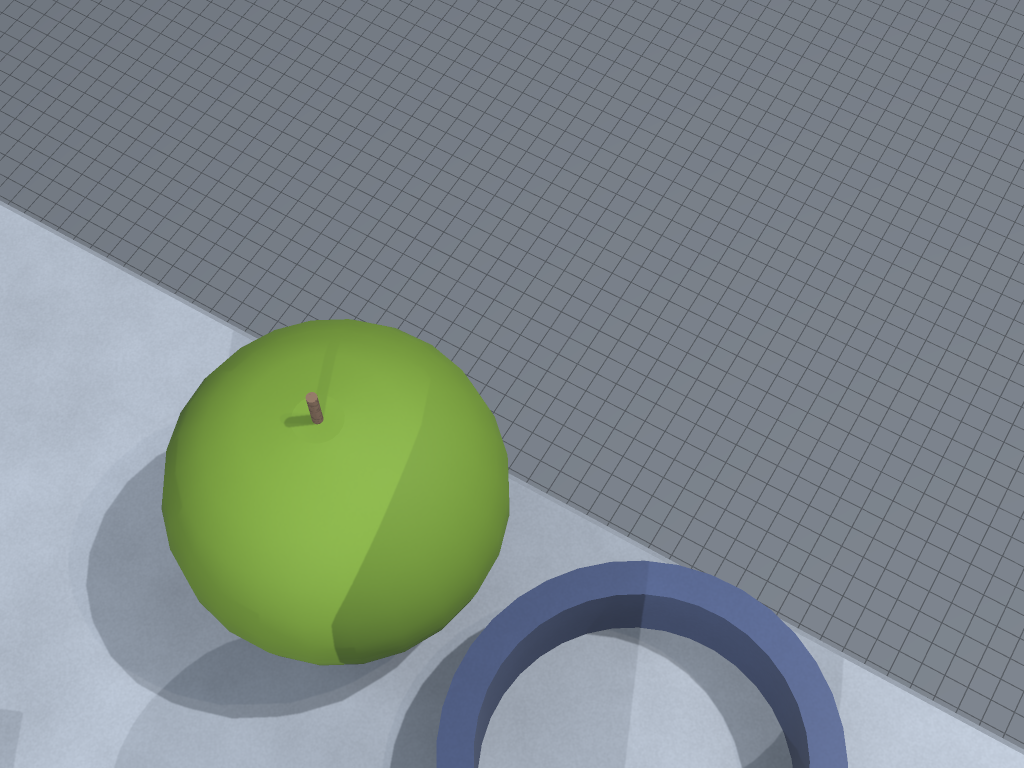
What depth does the camera see pixel 623,528 at?
Answer:
1.074 metres.
Is it the case that pixel 855,139 lies farther from the camera than pixel 361,657?
Answer:
Yes.
Looking at this photo, what's the depth of pixel 735,638?
Answer:
0.372 metres.
What's the camera's distance to pixel 405,131?
Answer:
1.237 metres.
